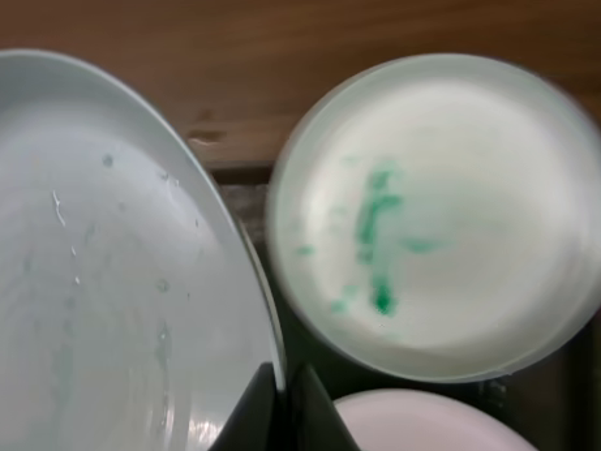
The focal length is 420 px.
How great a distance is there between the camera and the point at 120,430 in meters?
0.128

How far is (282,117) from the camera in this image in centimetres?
32.3

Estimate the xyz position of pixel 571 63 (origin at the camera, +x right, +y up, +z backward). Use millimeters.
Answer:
(168, 100, -265)

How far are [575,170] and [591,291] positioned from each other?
6.7 centimetres

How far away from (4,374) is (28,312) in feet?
0.088

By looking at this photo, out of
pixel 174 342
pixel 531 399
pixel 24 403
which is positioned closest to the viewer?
pixel 174 342

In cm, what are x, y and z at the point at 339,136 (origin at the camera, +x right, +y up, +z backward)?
(2.5, 5.7, -26.9)

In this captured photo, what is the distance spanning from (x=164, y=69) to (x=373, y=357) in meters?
0.294

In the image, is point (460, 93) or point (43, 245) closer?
point (43, 245)

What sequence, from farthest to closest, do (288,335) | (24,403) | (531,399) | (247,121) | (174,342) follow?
(247,121) > (288,335) > (531,399) > (24,403) > (174,342)

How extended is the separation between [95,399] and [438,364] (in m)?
0.188

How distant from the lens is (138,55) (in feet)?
1.249

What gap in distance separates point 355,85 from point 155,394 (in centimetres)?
20.3

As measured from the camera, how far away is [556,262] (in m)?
0.231

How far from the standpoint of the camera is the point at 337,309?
0.888 ft

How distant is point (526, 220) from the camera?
9.55 inches

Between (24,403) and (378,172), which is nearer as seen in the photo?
(24,403)

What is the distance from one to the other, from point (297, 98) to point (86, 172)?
0.732ft

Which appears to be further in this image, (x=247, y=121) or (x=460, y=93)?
(x=247, y=121)

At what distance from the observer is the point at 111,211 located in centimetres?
12.1

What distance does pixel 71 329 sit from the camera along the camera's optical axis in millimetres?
131

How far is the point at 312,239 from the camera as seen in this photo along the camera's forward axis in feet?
0.911

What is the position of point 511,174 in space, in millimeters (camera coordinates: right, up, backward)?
(119, 29, -242)
